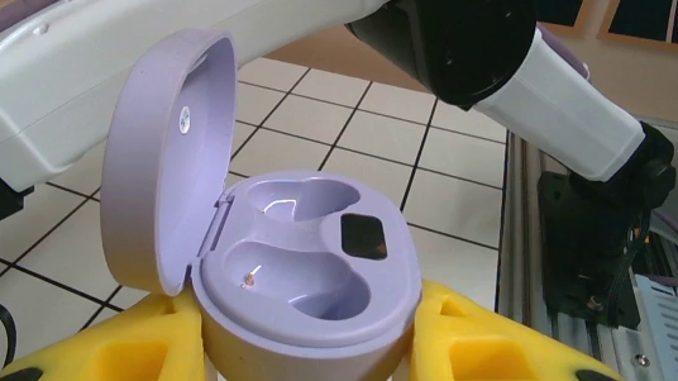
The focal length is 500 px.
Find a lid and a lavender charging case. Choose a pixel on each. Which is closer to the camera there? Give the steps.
Lid: pixel (161, 157), depth ≈ 6.4 cm
Lavender charging case: pixel (308, 270), depth ≈ 8.9 cm
Comparison: 6.4 < 8.9
Closer: lid
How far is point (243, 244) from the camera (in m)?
0.091
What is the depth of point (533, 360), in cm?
6.5
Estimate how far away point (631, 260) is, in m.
0.449
